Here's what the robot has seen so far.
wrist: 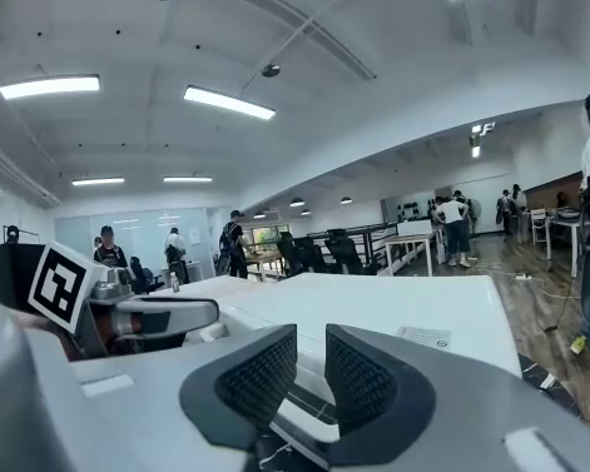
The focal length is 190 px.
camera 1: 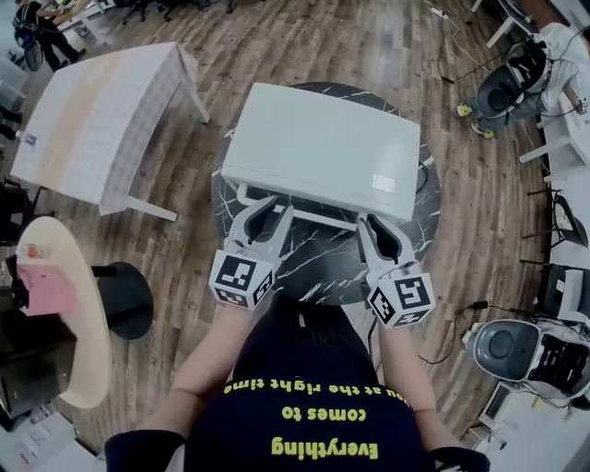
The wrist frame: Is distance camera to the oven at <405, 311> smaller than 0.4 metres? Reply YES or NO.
YES.
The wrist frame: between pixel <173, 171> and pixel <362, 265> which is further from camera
Pixel <173, 171>.
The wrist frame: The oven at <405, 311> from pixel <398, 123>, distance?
2.99 metres.
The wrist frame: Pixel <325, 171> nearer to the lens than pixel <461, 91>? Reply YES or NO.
NO.
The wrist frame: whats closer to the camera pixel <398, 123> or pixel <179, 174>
Pixel <398, 123>.
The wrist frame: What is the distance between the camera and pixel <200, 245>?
5.40 metres.
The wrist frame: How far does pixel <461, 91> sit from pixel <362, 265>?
2.68 metres.
